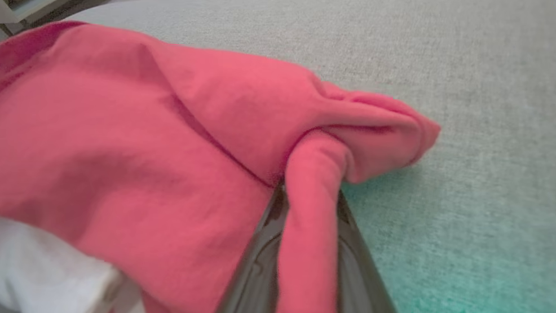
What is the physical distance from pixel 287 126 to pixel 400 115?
0.038 meters

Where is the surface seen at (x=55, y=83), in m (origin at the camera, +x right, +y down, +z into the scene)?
(-0.098, -0.032, 0.129)

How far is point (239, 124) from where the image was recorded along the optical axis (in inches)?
3.81

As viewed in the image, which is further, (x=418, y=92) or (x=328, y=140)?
(x=418, y=92)

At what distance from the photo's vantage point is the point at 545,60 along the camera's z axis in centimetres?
13.2

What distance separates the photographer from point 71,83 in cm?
12.7

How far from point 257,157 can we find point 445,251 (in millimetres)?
70

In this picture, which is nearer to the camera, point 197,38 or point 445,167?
point 445,167

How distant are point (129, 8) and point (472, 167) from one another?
0.404 meters

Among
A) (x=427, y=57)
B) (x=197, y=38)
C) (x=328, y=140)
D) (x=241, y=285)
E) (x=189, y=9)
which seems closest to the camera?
(x=241, y=285)

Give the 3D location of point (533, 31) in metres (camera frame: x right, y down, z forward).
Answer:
(0.155, -0.077, 0.152)

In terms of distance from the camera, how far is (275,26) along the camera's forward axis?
0.221 meters

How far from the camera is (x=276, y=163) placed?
0.095 metres

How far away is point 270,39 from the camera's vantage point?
0.206 metres

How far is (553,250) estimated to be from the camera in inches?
3.04

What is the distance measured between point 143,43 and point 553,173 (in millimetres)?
170

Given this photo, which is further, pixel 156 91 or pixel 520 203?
pixel 156 91

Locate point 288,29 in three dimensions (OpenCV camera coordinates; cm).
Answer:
(0.8, -9.6, 21.1)

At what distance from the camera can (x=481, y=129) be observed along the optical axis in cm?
11.1

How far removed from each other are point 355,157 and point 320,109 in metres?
0.020

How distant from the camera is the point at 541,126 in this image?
105 mm

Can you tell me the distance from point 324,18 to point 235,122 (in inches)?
6.24

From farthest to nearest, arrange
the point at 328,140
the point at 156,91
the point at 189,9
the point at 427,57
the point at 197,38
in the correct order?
the point at 189,9 > the point at 197,38 > the point at 427,57 > the point at 156,91 > the point at 328,140
